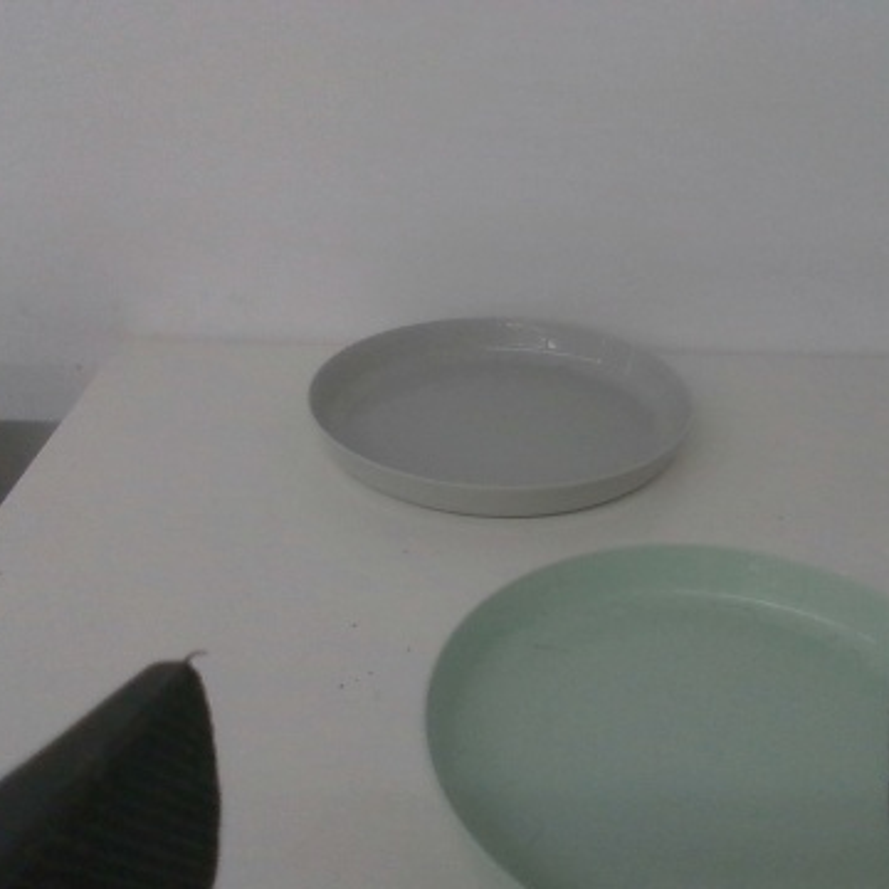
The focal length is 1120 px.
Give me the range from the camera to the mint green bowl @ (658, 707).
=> 38.0 cm from the camera.
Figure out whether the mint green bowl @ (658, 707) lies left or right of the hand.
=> Right, I think.
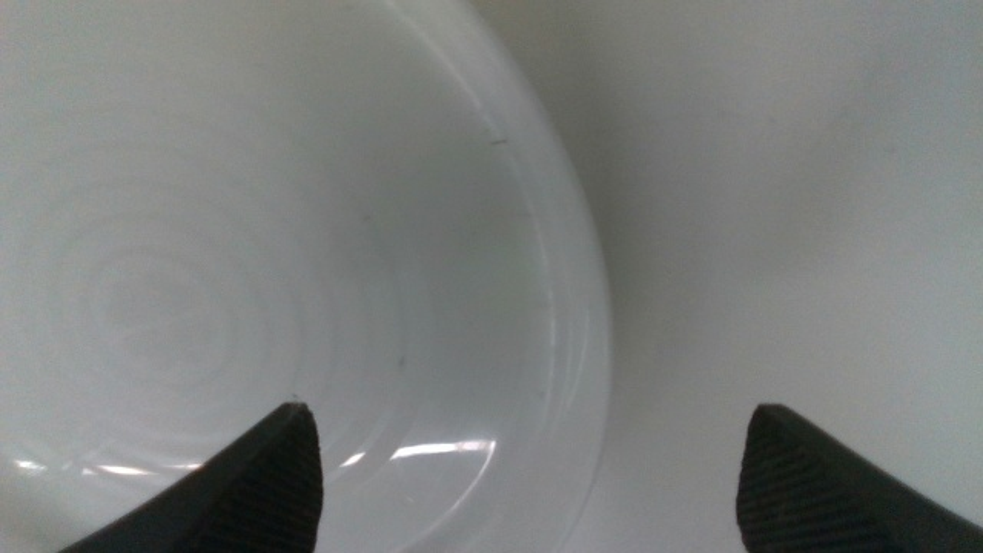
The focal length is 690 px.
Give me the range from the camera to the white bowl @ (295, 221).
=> 14.9 cm from the camera.
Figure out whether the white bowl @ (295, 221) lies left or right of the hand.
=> Left, I think.
